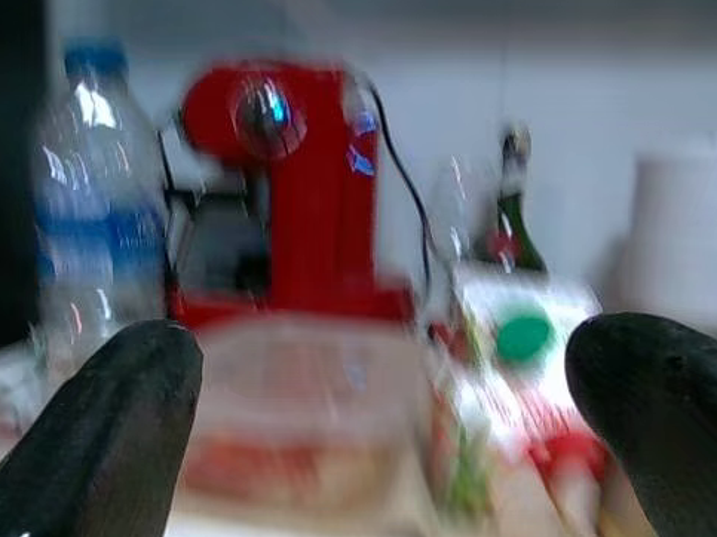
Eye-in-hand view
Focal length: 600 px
how far is it the spot at pixel [343, 171] to the spot at pixel [70, 356]
[cm] Tell me briefly.
I'd say 36.4 cm.
how far is it the spot at pixel [140, 20] to the spot at pixel [584, 497]
[cm] Tell me briefly.
I'd say 85.4 cm.
how far is it the spot at pixel [643, 482] to the spot at pixel [120, 377]
[cm] Tell me briefly.
I'd say 7.2 cm.
Camera-to-spot at pixel [140, 20] range? [cm] Tell me briefly.
It's roughly 84.9 cm from the lens.
